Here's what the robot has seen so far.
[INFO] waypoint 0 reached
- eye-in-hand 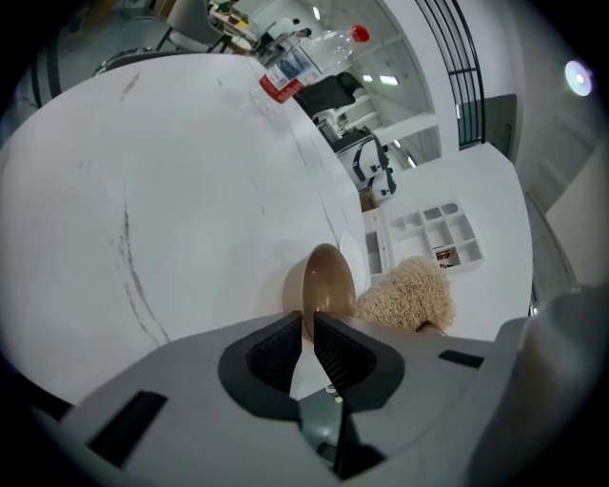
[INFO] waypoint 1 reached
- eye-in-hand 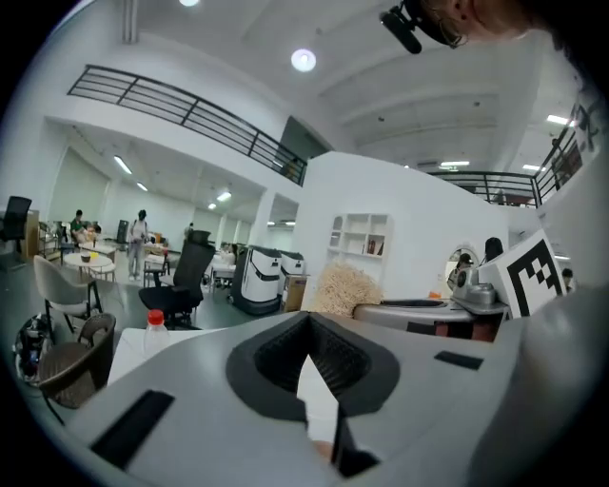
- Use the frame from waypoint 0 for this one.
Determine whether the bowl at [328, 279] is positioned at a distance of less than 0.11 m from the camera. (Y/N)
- N
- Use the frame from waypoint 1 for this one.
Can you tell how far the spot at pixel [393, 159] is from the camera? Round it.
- about 5.10 m
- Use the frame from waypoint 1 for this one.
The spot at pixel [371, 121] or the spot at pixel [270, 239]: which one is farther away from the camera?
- the spot at pixel [270, 239]
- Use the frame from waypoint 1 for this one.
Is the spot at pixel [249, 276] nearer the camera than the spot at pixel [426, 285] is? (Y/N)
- N
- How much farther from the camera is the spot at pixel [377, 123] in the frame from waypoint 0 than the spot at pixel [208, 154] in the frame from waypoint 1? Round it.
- 2.88 m
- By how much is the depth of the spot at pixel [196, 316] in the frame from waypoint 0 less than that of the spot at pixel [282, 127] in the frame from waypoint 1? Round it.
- 3.09 m
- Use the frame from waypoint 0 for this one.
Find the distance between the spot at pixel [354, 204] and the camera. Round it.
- about 0.55 m
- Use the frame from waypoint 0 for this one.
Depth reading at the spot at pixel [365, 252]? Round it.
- about 0.50 m
